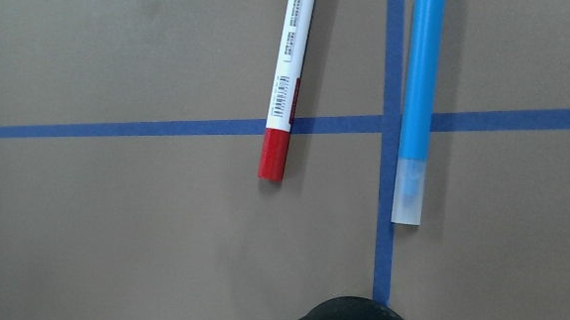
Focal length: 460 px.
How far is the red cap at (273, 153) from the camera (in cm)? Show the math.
Physical span ≈ 3.0 cm
Opposite edges: (269, 179), (277, 130)
Span in pixels = √((277 − 269)² + (179 − 130)²) = 50 px
Depth = focal length × physical span / span in pixels = 460 × 3.0 / 50 = 27.6 cm
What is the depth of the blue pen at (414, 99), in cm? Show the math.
Physical span ≈ 1.4 cm
Opposite edges: (404, 98), (432, 101)
Span in pixels = √((432 − 404)² + (101 − 98)²) = 28 px
Depth = focal length × physical span / span in pixels = 460 × 1.4 / 28 = 23.0 cm
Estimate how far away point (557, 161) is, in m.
0.224
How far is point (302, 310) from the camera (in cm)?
28.1
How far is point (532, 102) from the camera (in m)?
0.229
